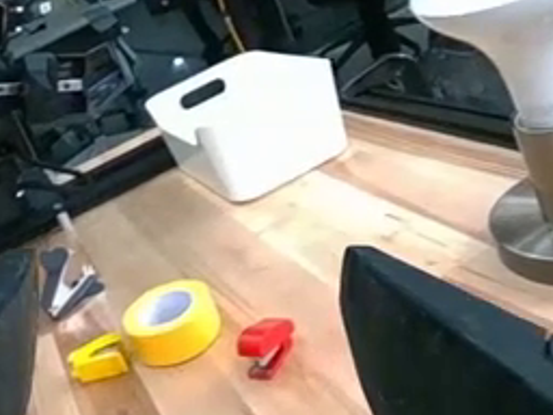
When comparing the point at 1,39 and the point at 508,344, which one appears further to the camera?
the point at 1,39

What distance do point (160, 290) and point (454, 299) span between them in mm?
404

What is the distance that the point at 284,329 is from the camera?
1.366ft

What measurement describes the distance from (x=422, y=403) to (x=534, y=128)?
12.88 inches

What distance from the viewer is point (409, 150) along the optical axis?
1.991 feet

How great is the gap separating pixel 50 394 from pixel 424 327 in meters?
0.412

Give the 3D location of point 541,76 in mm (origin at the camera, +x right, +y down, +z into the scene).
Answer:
(124, -64, 364)

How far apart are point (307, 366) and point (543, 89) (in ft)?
0.612

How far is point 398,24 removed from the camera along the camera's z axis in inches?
139.69

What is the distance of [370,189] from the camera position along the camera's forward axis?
0.570m

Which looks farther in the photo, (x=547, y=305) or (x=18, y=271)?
(x=547, y=305)

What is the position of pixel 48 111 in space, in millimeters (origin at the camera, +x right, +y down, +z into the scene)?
(-194, -82, 570)

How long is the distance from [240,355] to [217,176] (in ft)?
0.812

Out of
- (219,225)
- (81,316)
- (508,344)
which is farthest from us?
(219,225)

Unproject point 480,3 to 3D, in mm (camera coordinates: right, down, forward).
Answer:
(89, -91, 328)

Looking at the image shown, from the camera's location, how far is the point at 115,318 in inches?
20.26

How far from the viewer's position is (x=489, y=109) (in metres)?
0.604

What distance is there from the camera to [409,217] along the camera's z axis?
513 mm

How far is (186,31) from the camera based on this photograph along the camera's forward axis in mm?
3836

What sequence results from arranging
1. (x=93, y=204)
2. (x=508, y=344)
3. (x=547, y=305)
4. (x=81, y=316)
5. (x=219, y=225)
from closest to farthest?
(x=508, y=344), (x=547, y=305), (x=81, y=316), (x=219, y=225), (x=93, y=204)

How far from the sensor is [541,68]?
0.359 m

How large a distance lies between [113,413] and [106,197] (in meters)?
0.367

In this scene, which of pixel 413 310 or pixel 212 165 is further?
pixel 212 165
